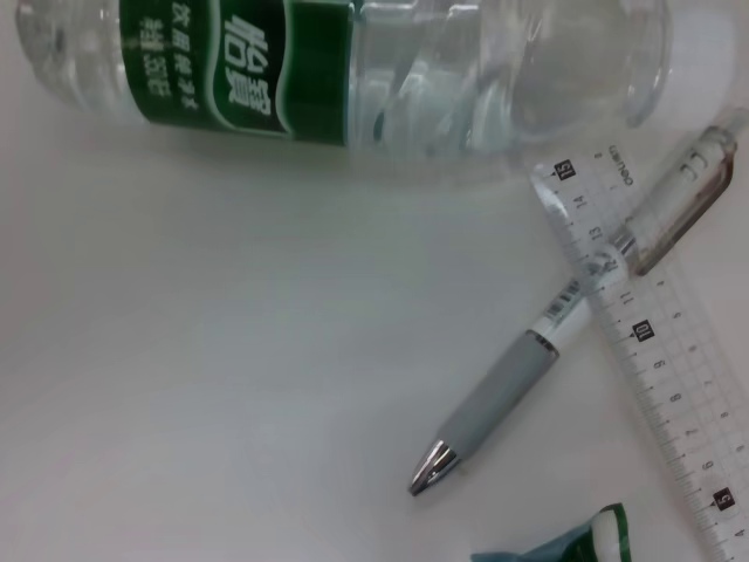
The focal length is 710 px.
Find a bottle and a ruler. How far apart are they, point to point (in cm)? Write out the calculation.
Bottle: at (427, 81), depth ~ 17.8 cm
Ruler: at (685, 386), depth ~ 19.9 cm
Gap in the image plane ~ 10.8 cm
Depth gap = 19.9 - 17.8 = 2.1 cm
Total distance = sqrt(gap in the image plane**2 + depth gap**2) = sqrt(10.8**2 + 2.1**2) = 11.0 cm
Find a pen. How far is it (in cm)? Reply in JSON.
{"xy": [693, 184], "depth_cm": 20.6}
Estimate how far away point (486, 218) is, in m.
0.211
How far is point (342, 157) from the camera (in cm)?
21.5
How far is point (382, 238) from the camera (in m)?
0.210
